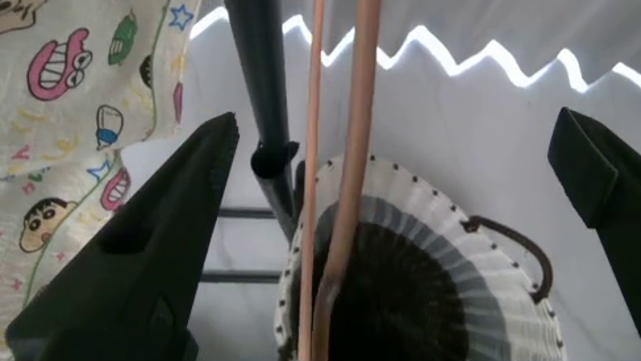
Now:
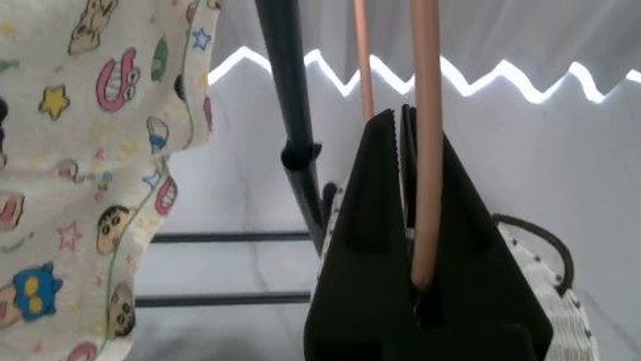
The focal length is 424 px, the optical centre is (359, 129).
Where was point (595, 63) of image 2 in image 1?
[584, 52]
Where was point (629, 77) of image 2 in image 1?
[616, 69]
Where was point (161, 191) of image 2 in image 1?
[109, 184]
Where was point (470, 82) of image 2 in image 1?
[458, 62]
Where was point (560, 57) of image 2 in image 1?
[550, 43]
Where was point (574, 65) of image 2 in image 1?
[563, 52]
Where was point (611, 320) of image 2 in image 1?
[574, 312]
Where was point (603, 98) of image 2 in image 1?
[587, 88]
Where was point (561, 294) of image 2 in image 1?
[536, 302]
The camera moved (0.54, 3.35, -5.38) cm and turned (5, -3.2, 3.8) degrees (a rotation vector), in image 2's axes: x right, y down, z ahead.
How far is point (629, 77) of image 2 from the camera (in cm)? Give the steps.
Same point in image 1: (616, 69)
Lens distortion: small
With the camera's turn undone = (616, 69) rotated by (-5, 3.2, -3.8) degrees = (643, 87)
Parallax in x = 643 − 629 = 14 px
Pixels from centre = 643 − 359 = 284 px
Depth = (focal length × move right − pixels from centre × move ahead) ÷ parallax = (424 × 0.54 − 284 × (-5.38)) ÷ 14 = (228.96 − (-1527.92)) ÷ 14 = 1756.88 ÷ 14 = 125.5 cm
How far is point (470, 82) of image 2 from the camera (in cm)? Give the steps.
Same point in image 1: (458, 62)
Lens distortion: small
With the camera's turn undone = (458, 62) rotated by (-5, 3.2, -3.8) degrees = (479, 92)
Parallax in y = 92 − 82 = 10 px
Pixels from centre = 92 − 129 = -37 px
Depth = (focal length × move down − pixels from centre × move ahead) ÷ parallax = (424 × 3.35 − (-37) × (-5.38)) ÷ 10 = (1420.4 − 199.06) ÷ 10 = 1221.34 ÷ 10 = 122.1 cm
